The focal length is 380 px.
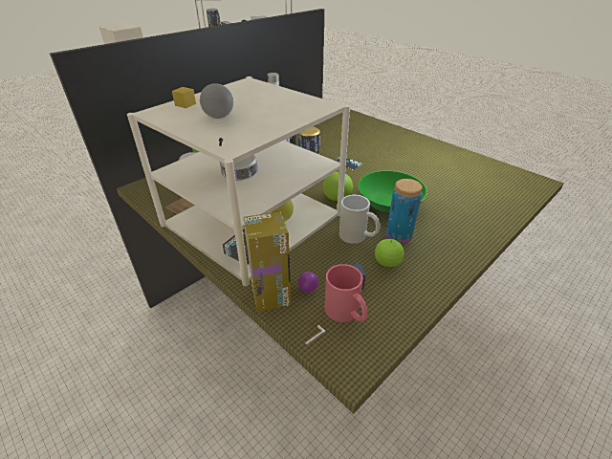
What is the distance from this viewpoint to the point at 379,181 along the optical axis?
1098mm

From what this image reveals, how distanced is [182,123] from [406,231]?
21.60 inches

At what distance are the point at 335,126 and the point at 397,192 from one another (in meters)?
0.708

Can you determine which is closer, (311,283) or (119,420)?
(311,283)

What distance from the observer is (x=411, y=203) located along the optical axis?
84.2 centimetres

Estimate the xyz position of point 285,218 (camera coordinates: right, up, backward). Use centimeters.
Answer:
(-5.1, 2.7, -94.6)

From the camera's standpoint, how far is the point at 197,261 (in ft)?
2.869

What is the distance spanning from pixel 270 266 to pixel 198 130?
0.298 m

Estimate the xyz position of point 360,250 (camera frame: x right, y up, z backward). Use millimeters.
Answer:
(131, -49, -905)

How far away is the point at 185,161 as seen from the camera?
0.935 metres

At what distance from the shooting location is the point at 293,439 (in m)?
1.160

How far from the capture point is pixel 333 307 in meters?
0.721

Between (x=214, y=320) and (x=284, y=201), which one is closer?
(x=284, y=201)

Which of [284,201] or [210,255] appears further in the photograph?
[210,255]

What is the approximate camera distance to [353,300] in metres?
0.706

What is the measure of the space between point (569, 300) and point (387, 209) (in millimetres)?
1143

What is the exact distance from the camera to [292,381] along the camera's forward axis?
1.310 meters

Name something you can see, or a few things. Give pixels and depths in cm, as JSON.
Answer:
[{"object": "mug", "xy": [341, 299], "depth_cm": 69.9}, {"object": "ball", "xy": [307, 282], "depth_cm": 77.2}, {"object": "jar", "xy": [404, 210], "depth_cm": 85.6}]
